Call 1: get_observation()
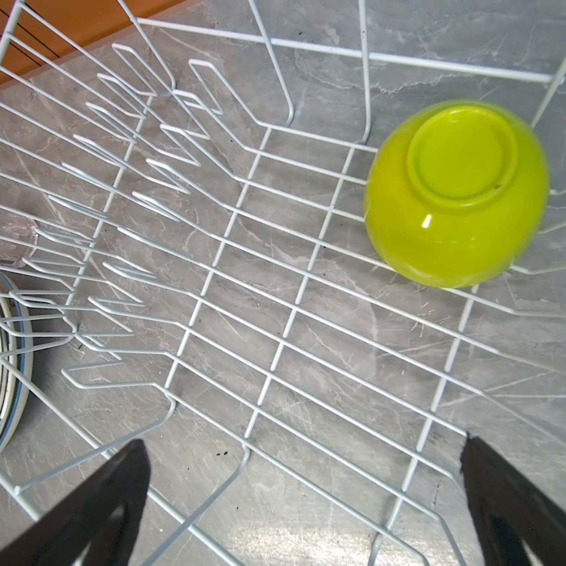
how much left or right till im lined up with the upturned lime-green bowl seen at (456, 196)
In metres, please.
Right by 0.080 m.

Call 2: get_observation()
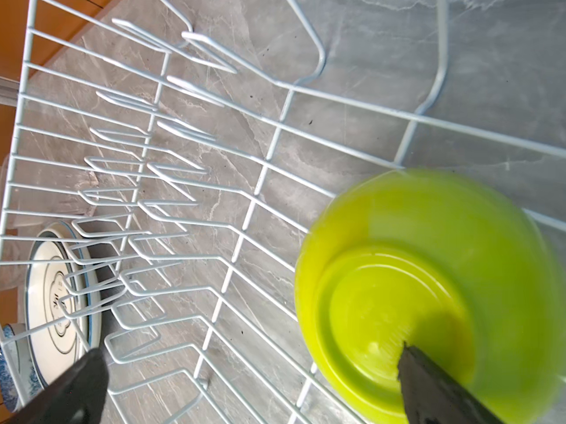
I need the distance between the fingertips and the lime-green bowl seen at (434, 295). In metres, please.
0.060 m.

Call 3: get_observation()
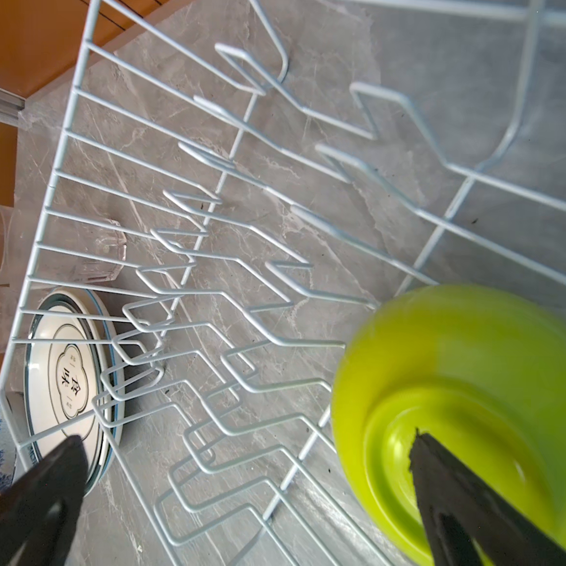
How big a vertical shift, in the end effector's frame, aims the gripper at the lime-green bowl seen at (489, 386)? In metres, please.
Up by 0.009 m.

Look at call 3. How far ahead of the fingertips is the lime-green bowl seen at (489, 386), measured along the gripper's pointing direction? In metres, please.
0.014 m.

